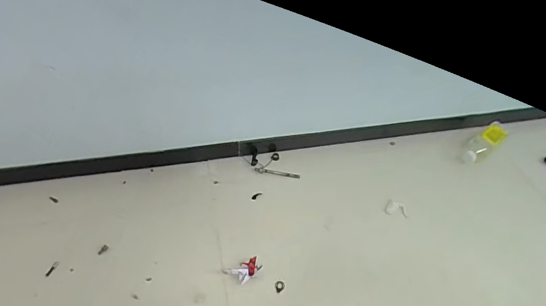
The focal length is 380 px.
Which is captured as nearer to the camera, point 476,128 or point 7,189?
point 7,189

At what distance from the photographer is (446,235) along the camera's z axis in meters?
0.898

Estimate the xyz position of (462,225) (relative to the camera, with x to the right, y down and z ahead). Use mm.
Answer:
(460, 177, 934)

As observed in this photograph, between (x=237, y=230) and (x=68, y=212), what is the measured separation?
1.228ft

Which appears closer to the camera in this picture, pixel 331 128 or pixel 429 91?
pixel 429 91

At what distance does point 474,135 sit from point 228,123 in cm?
66.4

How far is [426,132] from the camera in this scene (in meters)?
0.978

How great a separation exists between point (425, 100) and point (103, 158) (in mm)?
721

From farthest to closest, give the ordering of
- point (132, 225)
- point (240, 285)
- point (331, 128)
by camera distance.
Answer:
point (331, 128)
point (132, 225)
point (240, 285)

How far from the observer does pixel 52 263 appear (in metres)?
0.761

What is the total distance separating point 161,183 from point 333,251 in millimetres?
437

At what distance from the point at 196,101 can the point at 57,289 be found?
450 mm

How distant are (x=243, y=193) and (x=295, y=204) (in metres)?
0.122

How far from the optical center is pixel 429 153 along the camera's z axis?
3.294ft

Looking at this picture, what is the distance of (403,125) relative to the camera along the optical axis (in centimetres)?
94.8

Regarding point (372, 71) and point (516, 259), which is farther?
point (516, 259)

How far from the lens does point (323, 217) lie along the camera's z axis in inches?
32.62

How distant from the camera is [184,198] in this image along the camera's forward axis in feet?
2.937

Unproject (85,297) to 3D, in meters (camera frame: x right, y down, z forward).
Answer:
(-0.357, 0.275, 0.731)

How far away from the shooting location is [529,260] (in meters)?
0.904

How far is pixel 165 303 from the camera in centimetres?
72.0

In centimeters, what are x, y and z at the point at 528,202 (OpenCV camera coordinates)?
(62.7, 12.3, 94.5)

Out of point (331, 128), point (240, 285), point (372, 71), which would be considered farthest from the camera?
point (331, 128)
